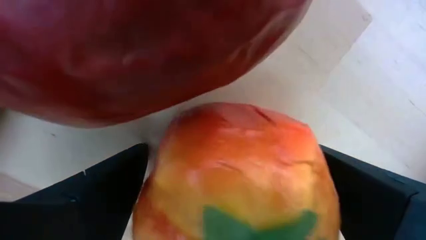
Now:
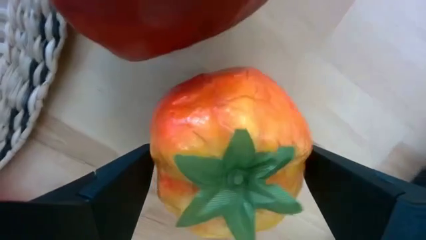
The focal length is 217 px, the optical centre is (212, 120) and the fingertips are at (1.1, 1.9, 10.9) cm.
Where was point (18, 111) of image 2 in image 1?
out of view
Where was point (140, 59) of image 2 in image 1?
[95, 127]
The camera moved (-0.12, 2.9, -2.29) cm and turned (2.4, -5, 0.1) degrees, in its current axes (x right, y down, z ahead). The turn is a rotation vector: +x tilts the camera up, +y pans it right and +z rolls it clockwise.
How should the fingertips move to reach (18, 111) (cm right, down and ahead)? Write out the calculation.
In image 1: out of view, so can't triangulate
Depth ≈ 12.6 cm
Right of the camera ≈ -11.4 cm
Down from the camera ≈ -0.6 cm
Offset = (right, down, depth) − fingertips = (-11.4, -0.6, 12.6) − (1.1, 1.9, 10.9) = (-12.5, -2.5, 1.7) cm
Between the fingers? no
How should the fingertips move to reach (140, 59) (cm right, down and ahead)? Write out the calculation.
In image 1: (95, 127)
Lens distortion: small
With the camera's turn undone = (95, 127) rotated by (-2.4, 5, -0.1) degrees = (118, 136)
Parallax in y = 136 − 59 = 77 px
Pixels from centre = 136 − 120 = 16 px
Depth = (focal length × move down − pixels from centre × move ahead) ÷ parallax = (217 × 2.9 − 16 × (-2.29)) ÷ 77 = (629.3 − (-36.64)) ÷ 77 = 665.94 ÷ 77 = 8.6 cm
Right of the camera = (x − centre x) × depth ÷ focal length = (140 − 212) × 8.6 ÷ 217 = -2.9 cm
Down from the camera = (y − centre y) × depth ÷ focal length = (59 − 120) × 8.6 ÷ 217 = -2.4 cm
Offset = (right, down, depth) − fingertips = (-2.9, -2.4, 8.6) − (1.1, 1.9, 10.9) = (-4.0, -4.3, -2.3) cm
Between the fingers? no
